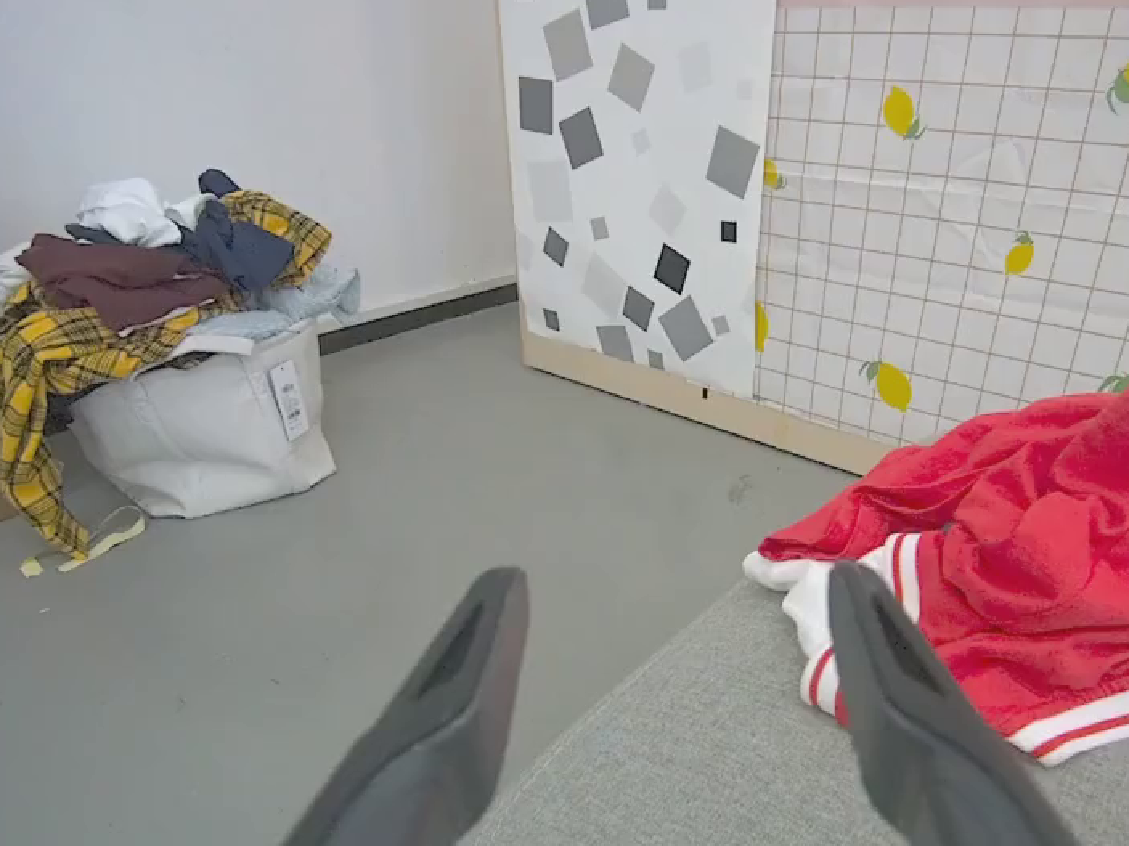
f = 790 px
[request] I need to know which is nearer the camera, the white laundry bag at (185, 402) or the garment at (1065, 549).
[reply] garment
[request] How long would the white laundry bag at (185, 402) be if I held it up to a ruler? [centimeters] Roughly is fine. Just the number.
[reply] 34
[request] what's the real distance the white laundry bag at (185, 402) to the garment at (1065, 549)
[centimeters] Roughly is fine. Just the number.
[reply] 115
